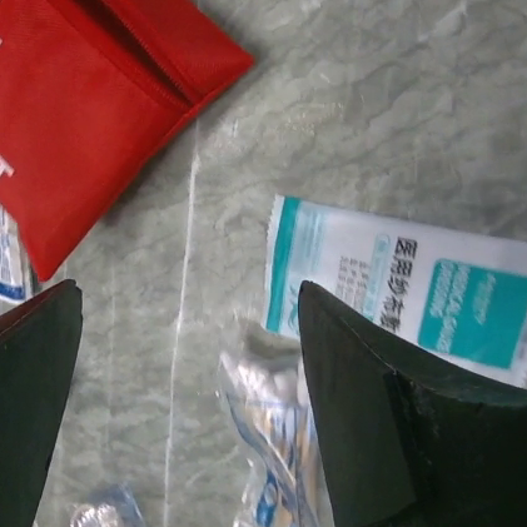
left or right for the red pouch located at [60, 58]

left

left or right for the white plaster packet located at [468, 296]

right

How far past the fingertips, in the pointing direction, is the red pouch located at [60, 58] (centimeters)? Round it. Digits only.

9

